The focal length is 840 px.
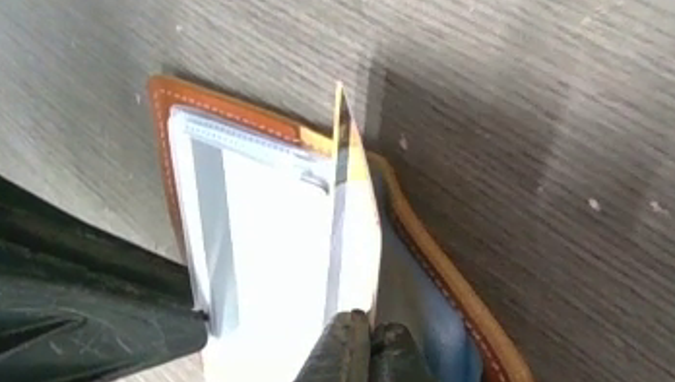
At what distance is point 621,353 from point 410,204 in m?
0.054

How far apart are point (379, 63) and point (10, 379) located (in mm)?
137

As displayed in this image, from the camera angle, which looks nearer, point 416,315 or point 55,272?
point 416,315

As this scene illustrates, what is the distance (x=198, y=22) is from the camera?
0.213 m

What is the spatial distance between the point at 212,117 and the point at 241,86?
0.036 feet

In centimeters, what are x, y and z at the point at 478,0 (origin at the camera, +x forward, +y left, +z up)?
(14.9, -2.5, 3.3)

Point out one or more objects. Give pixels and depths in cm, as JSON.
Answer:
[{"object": "holder", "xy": [458, 326], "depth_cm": 16.5}]

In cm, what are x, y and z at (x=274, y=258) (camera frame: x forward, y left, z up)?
(20.8, 1.5, -1.7)

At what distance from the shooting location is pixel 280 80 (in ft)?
0.647

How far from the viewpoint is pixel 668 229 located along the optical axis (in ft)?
0.447

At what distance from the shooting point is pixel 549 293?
0.160m

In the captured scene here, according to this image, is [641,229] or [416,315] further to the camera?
[416,315]

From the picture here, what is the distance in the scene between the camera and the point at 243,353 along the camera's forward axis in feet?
0.756

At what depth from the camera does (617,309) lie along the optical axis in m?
0.149

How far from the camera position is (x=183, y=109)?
0.727 ft

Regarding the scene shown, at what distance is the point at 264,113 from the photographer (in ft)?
0.663

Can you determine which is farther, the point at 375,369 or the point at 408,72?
the point at 408,72

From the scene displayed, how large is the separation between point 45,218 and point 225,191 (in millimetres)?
54
